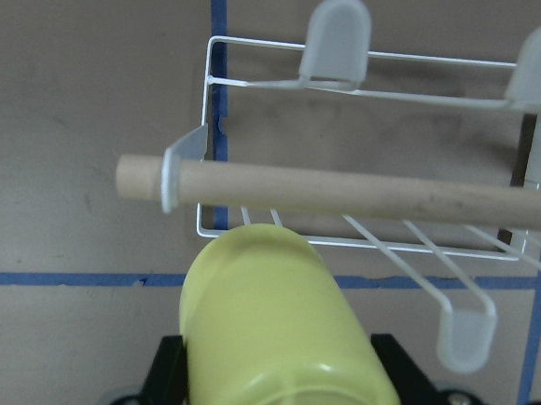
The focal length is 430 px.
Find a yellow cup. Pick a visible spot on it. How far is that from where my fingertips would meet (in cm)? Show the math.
Where the fingertips would meet: at (277, 357), depth ~ 16.0 cm
Yellow cup: at (281, 351), depth ~ 11.4 cm
Forward = object depth - fingertip depth = 11.4 - 16.0 = -4.6 cm
Right of the fingertips ~ -0.2 cm
Down from the fingertips ~ -1.9 cm
Distance = sqrt(forward**2 + right**2 + down**2) = sqrt((-4.6)**2 + (-0.2)**2 + (-1.9)**2) = 5.0 cm
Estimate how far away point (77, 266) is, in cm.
31.4
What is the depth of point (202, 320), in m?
0.140
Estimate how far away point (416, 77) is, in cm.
28.7
